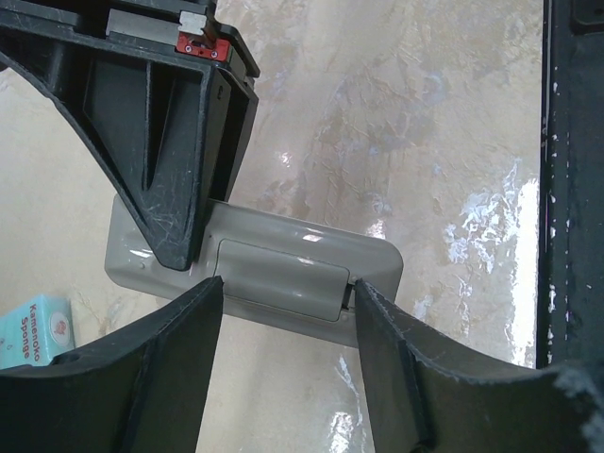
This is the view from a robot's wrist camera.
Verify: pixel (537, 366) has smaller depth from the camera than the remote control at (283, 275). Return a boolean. False
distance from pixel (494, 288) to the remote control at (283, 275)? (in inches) 7 inches.
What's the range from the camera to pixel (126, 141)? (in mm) 145 millimetres.
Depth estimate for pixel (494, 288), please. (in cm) 25 centimetres.
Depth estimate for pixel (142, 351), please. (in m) 0.08 metres.
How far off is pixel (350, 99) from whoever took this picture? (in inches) 13 inches.
